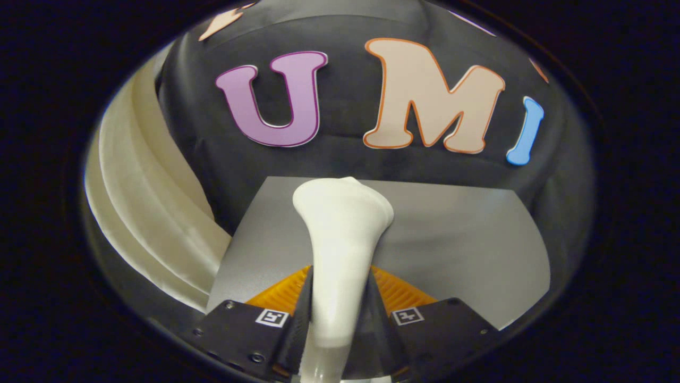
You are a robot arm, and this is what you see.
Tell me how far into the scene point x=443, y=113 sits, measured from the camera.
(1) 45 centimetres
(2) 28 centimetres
2
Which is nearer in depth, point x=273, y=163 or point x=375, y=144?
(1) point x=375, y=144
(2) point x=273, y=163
1
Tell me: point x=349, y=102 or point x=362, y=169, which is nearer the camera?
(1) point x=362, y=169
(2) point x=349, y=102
2
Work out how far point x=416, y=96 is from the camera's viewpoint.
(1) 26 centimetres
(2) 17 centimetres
1
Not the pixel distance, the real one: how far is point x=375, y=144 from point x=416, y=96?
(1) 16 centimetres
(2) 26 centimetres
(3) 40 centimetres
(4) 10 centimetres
1
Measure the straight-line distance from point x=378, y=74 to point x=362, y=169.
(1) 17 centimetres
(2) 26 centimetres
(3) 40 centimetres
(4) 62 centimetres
2
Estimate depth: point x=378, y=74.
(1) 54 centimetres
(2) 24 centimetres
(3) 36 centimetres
2
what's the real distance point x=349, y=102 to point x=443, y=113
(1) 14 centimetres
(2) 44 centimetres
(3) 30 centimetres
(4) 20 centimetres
4
